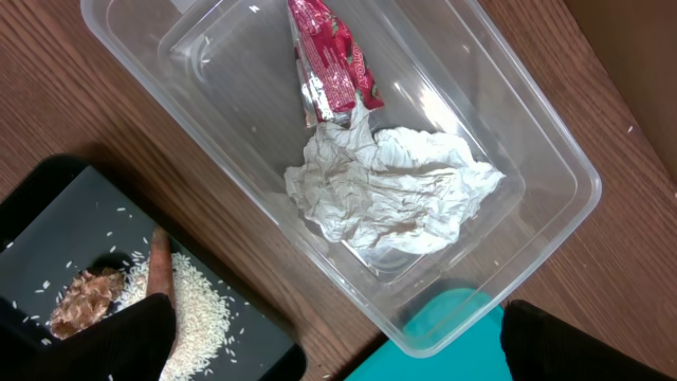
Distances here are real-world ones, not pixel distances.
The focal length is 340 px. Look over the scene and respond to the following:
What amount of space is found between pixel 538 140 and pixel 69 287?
0.397 metres

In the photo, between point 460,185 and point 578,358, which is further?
point 460,185

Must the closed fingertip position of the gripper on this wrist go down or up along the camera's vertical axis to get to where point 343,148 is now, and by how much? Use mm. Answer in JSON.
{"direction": "up", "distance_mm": 70}

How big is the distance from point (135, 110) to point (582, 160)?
35.1 centimetres

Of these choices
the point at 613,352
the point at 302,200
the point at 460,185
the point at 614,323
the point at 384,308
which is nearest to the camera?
the point at 613,352

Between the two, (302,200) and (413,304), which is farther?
(413,304)

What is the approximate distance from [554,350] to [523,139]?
29.0 centimetres

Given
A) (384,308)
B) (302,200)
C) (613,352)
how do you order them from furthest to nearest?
(384,308) → (302,200) → (613,352)

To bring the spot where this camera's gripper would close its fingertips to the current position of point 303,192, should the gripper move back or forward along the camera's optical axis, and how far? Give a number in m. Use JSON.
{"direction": "forward", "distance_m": 0.190}

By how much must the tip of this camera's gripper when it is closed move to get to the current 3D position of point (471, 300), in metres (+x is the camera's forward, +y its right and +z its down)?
(0.165, 0.100, 0.048)

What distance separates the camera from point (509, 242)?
0.346m

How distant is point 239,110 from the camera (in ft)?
0.981

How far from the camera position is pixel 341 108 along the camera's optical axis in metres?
0.278

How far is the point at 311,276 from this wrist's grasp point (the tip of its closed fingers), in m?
0.243

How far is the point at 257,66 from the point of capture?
0.972 ft

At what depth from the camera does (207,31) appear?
0.286 metres

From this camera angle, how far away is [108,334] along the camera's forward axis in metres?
0.070

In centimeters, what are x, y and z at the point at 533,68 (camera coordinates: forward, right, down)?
(33.3, 18.9, -12.1)

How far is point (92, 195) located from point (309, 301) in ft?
0.704

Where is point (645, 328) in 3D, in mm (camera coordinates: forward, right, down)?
(390, 350, 156)

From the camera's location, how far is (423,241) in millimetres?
295

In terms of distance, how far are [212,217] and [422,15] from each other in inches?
10.39

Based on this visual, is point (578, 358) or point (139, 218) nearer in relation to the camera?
point (578, 358)

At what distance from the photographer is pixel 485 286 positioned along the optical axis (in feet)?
0.852

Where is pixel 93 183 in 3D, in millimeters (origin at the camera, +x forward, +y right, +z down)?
(292, -212, -7)

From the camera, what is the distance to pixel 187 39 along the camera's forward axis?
28.5 cm

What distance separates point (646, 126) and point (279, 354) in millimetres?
438
